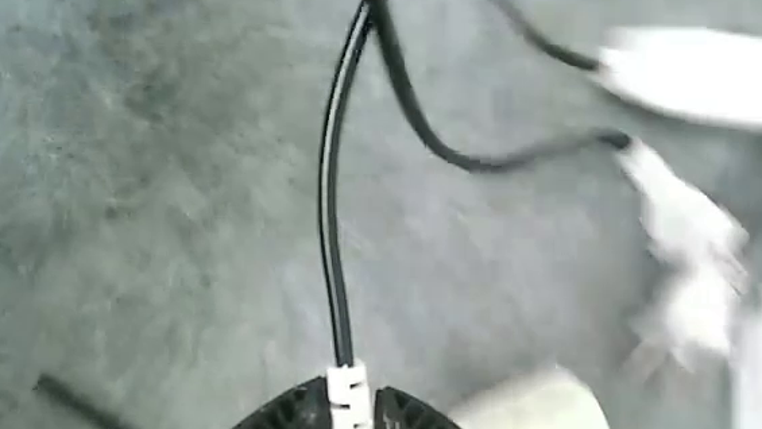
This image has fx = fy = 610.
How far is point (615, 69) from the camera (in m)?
0.181
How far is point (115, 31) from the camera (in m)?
0.158
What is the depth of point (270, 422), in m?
0.113
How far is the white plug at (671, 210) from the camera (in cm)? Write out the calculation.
Actual size ≈ 2.0 cm
Endpoints: (649, 237), (691, 186)
Size in the image = √((691 - 649)² + (237 - 186)²) = 66 px
Depth = focal length · actual size / size in the image = 610 · 2.0 / 66 = 18.5 cm
